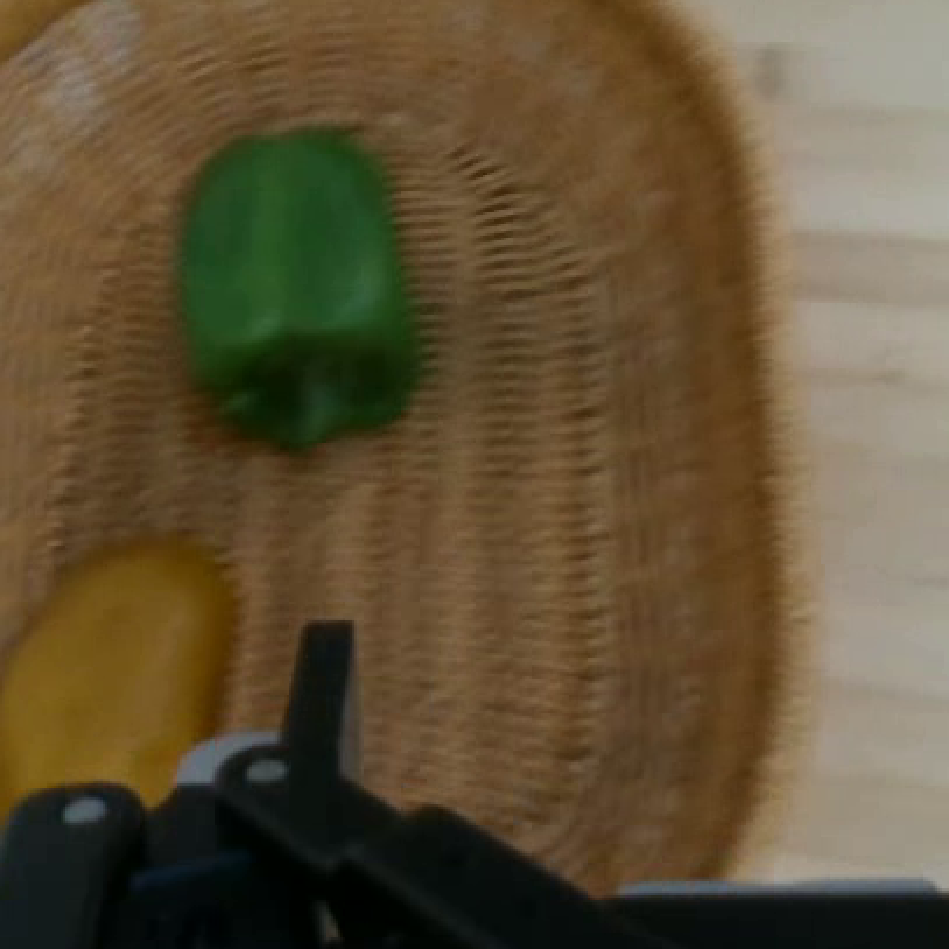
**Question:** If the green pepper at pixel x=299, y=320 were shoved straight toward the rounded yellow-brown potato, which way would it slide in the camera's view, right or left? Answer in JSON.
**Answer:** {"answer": "left"}

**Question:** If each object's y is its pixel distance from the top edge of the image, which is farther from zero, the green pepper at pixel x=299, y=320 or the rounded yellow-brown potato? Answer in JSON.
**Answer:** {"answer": "the rounded yellow-brown potato"}

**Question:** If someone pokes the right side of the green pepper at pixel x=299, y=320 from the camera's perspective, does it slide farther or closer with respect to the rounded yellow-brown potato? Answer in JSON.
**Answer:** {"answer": "closer"}

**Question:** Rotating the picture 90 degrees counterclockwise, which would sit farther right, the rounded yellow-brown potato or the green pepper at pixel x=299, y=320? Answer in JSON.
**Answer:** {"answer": "the rounded yellow-brown potato"}

